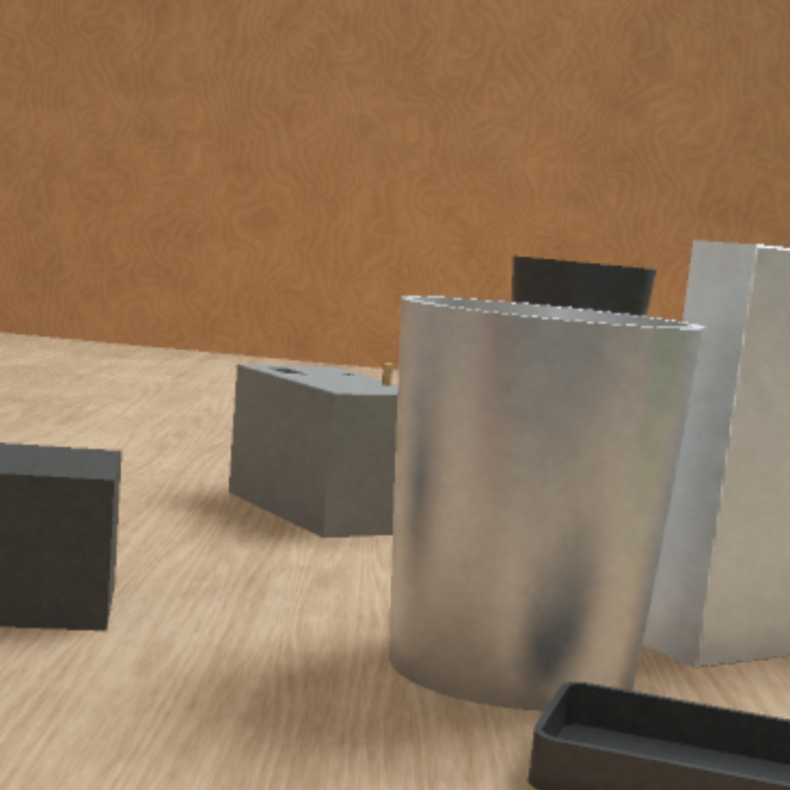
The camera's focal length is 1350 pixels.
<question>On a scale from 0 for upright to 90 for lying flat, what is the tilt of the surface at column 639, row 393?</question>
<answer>3°</answer>
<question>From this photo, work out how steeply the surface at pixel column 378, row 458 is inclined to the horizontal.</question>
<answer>90°</answer>
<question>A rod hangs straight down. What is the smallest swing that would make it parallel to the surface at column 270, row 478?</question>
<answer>0°</answer>
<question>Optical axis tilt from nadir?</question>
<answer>84°</answer>
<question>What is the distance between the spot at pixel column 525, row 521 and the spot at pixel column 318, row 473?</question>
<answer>0.20 m</answer>
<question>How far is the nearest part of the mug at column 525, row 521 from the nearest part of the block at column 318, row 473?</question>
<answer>0.10 m</answer>
